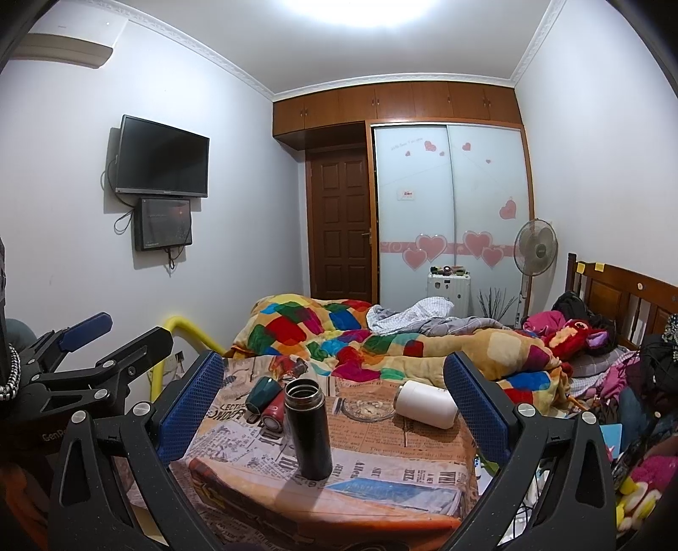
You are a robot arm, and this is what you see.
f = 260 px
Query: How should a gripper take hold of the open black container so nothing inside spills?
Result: Grip its sides and keep it upright.
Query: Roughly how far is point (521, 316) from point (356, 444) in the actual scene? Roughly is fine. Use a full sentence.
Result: The vector from point (521, 316) to point (356, 444) has a length of 202cm.
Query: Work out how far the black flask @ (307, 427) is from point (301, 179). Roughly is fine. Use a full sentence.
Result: A straight line from the black flask @ (307, 427) to point (301, 179) would be 316cm long.
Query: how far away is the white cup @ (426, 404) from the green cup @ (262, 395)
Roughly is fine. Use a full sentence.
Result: distance from the green cup @ (262, 395) to the white cup @ (426, 404) is roughly 37cm
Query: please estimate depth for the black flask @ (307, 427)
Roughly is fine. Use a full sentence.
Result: Looking through the camera, the black flask @ (307, 427) is about 34cm away.
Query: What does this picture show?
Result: A robot's grippers reach over a newspaper-print-covered table holding a bottle and several cup-like containers, in a bedroom with a colourful patchwork blanket on the bed.
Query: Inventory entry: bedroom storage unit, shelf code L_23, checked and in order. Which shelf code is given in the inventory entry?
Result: The shelf code is L_23.
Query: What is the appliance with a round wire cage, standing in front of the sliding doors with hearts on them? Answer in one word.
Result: Fan
